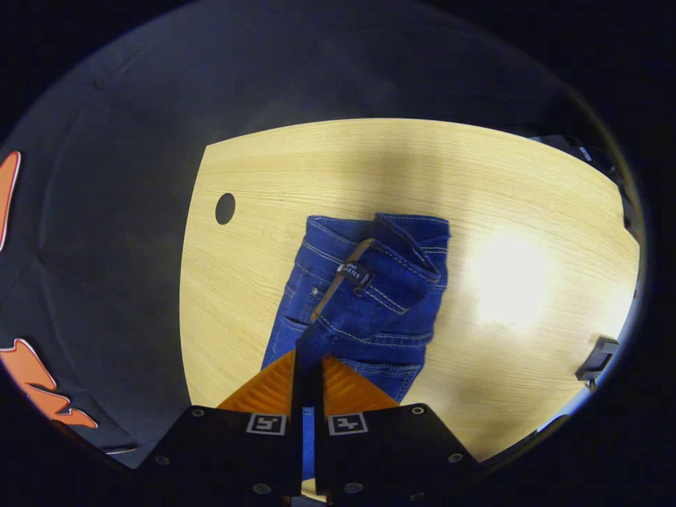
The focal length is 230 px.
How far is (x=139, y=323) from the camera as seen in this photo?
28.5 centimetres

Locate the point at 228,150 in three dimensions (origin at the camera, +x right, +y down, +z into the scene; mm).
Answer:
(-185, -211, 326)

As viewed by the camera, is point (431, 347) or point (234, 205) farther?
point (234, 205)

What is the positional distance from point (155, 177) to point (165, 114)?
0.139 m

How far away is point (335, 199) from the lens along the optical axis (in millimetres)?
231

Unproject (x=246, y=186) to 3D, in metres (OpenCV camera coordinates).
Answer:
(-0.129, -0.112, 0.296)

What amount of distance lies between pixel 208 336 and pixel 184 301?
0.109 m

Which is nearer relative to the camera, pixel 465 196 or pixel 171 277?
pixel 465 196

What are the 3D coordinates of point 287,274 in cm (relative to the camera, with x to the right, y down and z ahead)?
(-5.8, 2.7, 25.5)

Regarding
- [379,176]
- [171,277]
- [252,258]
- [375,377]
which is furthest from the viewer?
[171,277]

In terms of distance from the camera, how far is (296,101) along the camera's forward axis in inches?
16.09

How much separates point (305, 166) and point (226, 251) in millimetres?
185

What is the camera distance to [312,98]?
1.386 ft

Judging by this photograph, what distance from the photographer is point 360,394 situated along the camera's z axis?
0.084 meters

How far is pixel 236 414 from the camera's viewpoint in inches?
2.18

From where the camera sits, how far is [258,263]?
0.911ft

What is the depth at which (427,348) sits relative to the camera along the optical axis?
182 mm

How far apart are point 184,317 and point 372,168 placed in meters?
0.476

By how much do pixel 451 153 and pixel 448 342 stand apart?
0.197 metres

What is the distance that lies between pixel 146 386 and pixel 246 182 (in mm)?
539

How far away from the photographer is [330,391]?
86 mm

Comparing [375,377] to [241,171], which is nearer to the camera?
[375,377]

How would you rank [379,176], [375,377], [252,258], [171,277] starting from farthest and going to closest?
[171,277]
[252,258]
[379,176]
[375,377]
